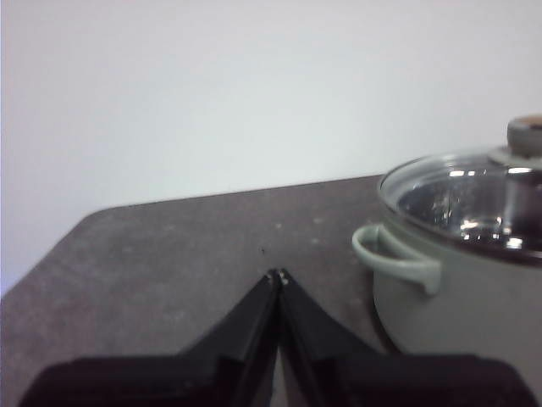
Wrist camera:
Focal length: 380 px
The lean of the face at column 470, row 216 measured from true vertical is 27°.
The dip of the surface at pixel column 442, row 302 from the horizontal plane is 88°.
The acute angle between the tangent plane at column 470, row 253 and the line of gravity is 19°.
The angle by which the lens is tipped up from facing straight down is 70°.
